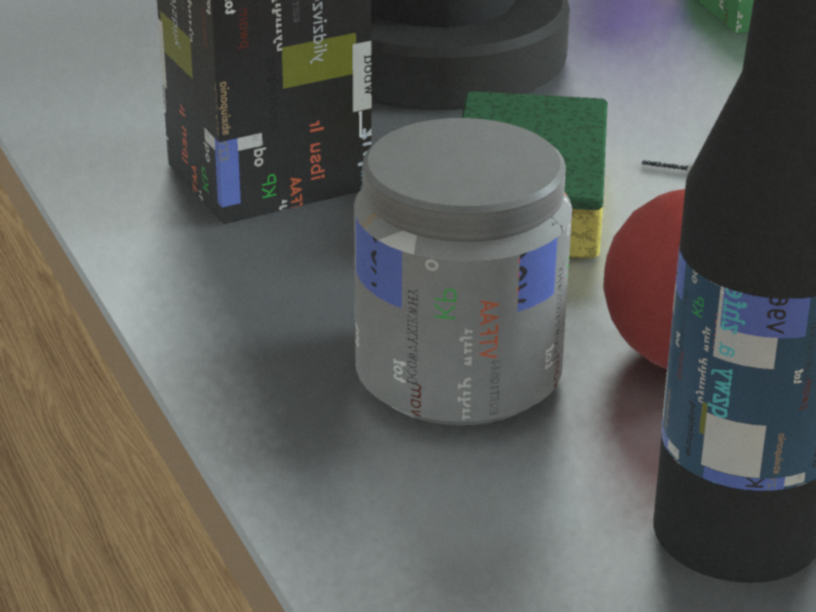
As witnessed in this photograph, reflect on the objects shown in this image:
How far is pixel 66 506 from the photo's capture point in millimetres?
1666

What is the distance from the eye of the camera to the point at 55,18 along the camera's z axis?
1.063 m

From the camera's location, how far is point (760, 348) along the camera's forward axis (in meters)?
0.590

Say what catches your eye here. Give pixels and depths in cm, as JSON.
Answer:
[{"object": "jar", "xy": [461, 270], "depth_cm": 67.6}]

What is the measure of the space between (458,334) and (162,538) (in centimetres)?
98.5

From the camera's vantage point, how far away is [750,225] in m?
0.571

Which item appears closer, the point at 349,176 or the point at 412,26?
the point at 349,176

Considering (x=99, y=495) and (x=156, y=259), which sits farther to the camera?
(x=99, y=495)

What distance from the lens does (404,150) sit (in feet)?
2.317

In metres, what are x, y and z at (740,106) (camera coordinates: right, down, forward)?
(0.103, -0.062, 0.571)

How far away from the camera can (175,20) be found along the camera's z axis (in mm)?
845

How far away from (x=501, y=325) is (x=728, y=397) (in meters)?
0.114

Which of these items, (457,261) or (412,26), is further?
(412,26)

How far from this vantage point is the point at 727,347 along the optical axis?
595 mm

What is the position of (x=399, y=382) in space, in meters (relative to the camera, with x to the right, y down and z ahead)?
(-0.003, 0.030, 0.711)

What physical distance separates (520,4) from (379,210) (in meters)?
0.340

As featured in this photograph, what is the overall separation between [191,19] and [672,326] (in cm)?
30.7

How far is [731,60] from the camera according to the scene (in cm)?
101.9
